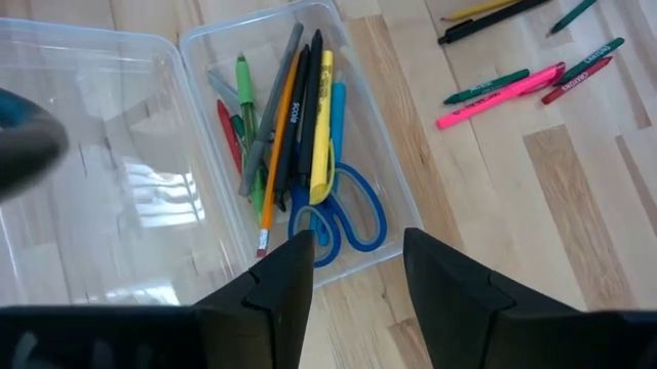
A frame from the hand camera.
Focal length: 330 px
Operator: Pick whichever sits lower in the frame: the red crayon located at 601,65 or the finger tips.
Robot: the finger tips
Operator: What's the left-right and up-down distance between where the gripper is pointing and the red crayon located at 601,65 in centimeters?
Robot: 25cm right, then 6cm up
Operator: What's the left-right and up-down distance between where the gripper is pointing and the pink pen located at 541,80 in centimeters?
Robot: 18cm right, then 4cm up
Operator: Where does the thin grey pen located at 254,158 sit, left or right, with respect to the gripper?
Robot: left
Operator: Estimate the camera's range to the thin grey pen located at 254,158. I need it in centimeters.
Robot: 25cm
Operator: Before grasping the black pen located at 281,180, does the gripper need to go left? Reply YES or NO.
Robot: YES
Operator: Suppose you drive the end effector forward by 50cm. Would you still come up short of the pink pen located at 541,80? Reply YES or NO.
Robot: NO
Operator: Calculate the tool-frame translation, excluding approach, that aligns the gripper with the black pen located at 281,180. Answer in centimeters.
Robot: 5cm left, then 2cm down
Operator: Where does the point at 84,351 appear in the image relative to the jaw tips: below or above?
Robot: below
